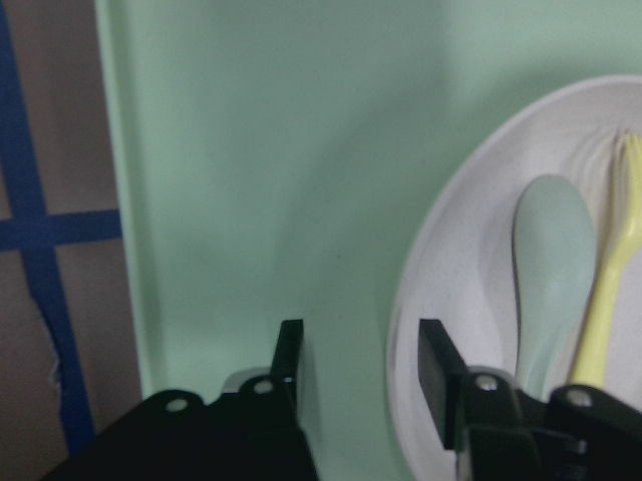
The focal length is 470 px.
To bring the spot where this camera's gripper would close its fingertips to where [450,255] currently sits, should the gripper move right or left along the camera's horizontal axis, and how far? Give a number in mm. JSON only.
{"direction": "right", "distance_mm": 35}

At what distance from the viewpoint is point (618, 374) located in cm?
22.4

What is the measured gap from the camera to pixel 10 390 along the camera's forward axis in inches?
6.49

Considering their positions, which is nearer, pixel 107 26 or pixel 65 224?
pixel 107 26

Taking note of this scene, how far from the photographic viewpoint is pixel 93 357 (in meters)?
0.17

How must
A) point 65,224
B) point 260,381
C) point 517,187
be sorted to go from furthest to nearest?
point 517,187 → point 65,224 → point 260,381

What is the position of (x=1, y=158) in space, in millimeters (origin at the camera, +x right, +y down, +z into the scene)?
(-107, -26, 153)

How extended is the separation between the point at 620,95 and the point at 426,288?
0.10 m

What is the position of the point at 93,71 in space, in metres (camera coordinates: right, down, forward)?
(-0.078, -0.055, 0.154)

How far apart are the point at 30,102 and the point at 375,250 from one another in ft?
0.42

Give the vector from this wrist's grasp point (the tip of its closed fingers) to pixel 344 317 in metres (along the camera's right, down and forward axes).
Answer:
(-0.006, -0.009, 0.019)

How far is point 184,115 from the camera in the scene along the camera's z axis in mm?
152

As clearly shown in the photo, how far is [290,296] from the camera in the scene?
17.1 centimetres

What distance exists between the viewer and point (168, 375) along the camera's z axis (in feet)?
0.54

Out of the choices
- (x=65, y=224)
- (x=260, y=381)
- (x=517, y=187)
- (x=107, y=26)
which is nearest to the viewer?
(x=260, y=381)

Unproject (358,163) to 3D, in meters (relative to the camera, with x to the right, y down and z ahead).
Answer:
(0.011, -0.027, 0.169)

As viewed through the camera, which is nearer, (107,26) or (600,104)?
(107,26)

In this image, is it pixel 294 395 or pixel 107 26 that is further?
pixel 107 26

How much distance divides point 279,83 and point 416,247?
0.253 ft

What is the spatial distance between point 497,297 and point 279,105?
4.51 inches

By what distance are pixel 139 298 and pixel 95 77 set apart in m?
0.07

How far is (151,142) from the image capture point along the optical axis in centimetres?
15.1

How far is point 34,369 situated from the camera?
0.17 meters

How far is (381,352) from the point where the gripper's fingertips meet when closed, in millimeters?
28

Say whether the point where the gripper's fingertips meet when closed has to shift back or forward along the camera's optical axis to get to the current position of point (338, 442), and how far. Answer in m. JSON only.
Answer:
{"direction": "forward", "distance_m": 0.024}

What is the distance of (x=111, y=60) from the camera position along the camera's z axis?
0.469ft

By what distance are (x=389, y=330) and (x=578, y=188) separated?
0.321 ft
